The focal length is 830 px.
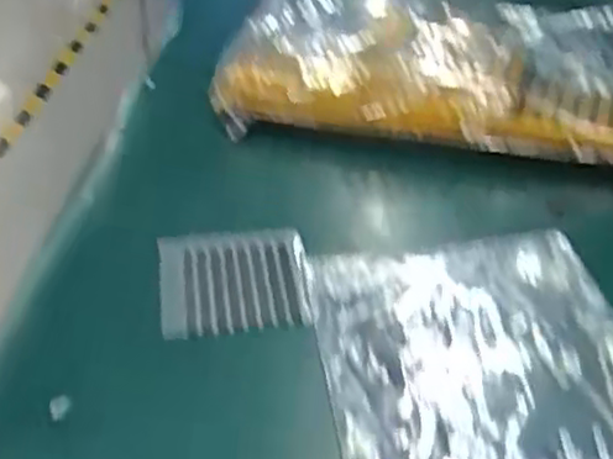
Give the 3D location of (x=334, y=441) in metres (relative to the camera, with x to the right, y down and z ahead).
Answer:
(0.010, 0.078, 0.301)

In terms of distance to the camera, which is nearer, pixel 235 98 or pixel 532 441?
pixel 532 441

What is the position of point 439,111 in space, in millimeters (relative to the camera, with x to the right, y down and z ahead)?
(75, -66, 467)

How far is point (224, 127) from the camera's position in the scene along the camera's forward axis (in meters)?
0.51

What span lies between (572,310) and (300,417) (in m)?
0.13

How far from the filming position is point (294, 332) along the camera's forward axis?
35.5 cm

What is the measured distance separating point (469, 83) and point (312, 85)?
0.09 meters

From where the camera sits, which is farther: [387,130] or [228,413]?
[387,130]

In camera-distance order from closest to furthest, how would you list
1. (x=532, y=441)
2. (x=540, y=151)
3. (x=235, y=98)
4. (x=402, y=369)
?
1. (x=532, y=441)
2. (x=402, y=369)
3. (x=540, y=151)
4. (x=235, y=98)

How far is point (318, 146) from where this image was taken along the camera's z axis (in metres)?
0.49

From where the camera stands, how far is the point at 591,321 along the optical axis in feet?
1.13

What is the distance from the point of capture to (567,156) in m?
0.45

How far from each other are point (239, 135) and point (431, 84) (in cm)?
11.8

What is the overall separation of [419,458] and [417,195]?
0.21 metres

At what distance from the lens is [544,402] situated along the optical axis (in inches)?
12.19

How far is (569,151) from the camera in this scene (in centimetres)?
44.6

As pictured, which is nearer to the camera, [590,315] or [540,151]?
[590,315]

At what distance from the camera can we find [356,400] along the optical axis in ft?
1.04

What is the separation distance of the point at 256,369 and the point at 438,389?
0.07m

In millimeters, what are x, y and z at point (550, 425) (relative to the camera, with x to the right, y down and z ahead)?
(91, 73, 300)

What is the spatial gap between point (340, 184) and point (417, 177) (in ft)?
0.15

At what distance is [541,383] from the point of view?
0.32 metres

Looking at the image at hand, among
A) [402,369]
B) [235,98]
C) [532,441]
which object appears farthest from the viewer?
[235,98]
